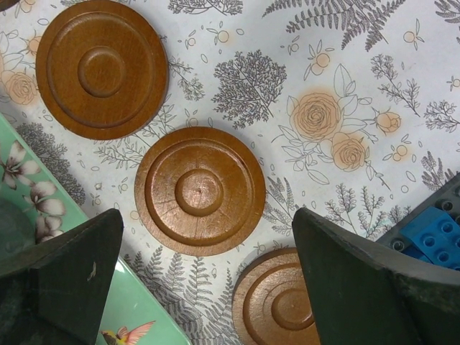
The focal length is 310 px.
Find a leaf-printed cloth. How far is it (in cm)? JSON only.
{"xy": [357, 88], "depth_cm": 24.6}
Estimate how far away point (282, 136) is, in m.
0.256
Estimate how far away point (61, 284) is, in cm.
8.8
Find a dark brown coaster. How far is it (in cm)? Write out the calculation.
Pixel: (101, 55)
Opposite edges: (38, 85), (165, 53)
Size in the image = √((165 - 38)² + (85 - 53)²) = 131 px
Real size ≈ 10.9 cm
Distance = focal length × real size / size in the image = 310 × 10.9 / 131 = 25.8 cm
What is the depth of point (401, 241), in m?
0.248
